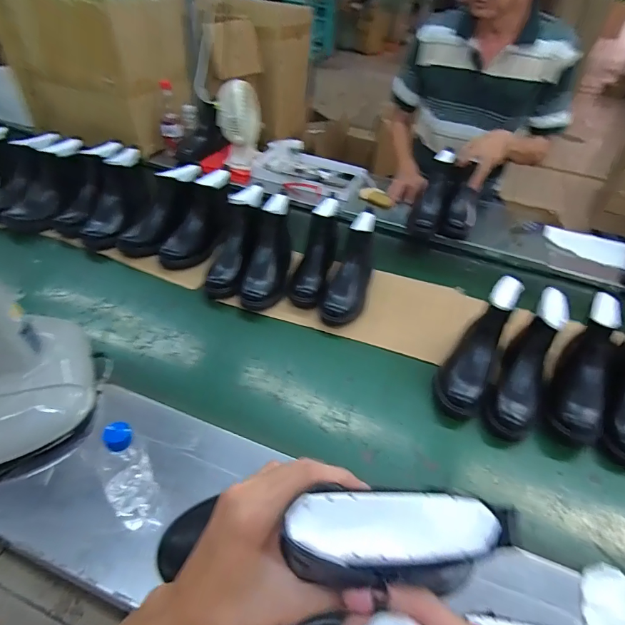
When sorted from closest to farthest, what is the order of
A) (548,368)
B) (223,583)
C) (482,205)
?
(223,583), (548,368), (482,205)

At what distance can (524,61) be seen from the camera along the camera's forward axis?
1110 mm

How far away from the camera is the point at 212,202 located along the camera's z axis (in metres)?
0.901

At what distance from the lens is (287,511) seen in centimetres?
21.4

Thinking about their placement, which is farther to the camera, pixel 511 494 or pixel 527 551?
pixel 511 494

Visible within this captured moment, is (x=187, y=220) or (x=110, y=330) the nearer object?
(x=110, y=330)

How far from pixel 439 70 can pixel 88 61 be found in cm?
100.3

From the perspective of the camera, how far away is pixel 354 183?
1192 millimetres

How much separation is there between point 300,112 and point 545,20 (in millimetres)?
1035

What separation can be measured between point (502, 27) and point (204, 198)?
0.883m

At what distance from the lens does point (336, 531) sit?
211mm

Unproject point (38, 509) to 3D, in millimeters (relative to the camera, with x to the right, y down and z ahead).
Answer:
(-355, 256, 526)

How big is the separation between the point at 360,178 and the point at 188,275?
2.061 ft

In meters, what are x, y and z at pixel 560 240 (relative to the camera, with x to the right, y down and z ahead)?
(0.682, -0.197, 1.113)

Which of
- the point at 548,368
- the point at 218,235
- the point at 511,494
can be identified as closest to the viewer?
the point at 511,494

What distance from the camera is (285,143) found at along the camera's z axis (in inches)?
51.31

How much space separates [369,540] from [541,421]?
2.042ft

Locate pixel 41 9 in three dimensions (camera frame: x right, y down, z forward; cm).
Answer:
(-67.6, -75.6, 101.1)

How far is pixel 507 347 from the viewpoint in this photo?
725 millimetres

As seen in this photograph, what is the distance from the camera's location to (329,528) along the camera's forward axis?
8.34 inches

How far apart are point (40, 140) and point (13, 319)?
0.684m

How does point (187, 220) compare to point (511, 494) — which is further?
point (187, 220)

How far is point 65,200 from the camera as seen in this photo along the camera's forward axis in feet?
3.237
